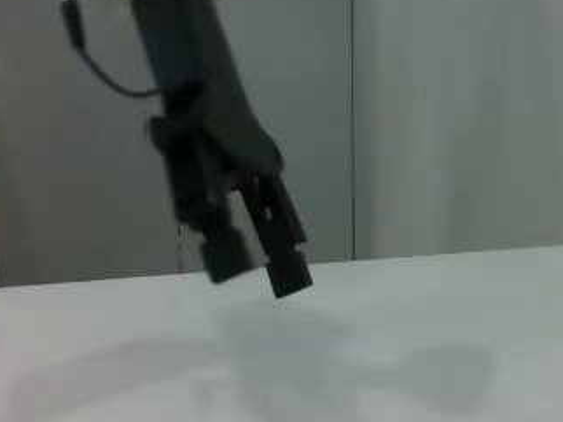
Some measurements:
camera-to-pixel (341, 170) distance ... 2.13 m.
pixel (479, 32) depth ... 1.38 m.
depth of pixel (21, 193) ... 2.05 m.
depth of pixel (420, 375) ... 0.64 m.
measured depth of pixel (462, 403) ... 0.60 m.
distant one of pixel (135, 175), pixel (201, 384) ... Pixel (135, 175).
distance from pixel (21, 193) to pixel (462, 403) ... 1.57 m.
